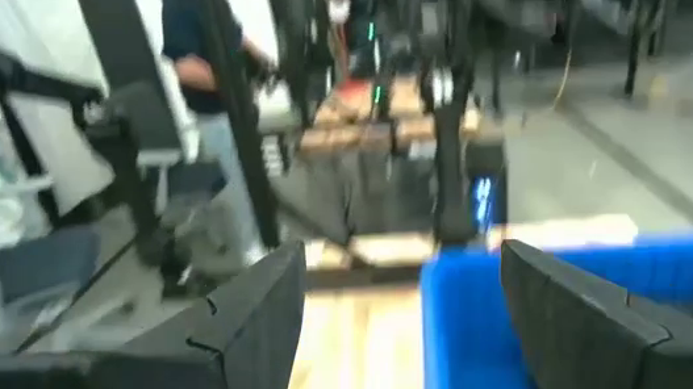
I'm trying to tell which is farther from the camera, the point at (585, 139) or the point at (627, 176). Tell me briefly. My answer is the point at (585, 139).
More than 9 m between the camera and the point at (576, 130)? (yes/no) No.
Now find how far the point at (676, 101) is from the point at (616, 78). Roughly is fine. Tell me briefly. About 0.6 m, straight-line.
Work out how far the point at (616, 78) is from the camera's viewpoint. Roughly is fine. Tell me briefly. Maybe 4.2 m.
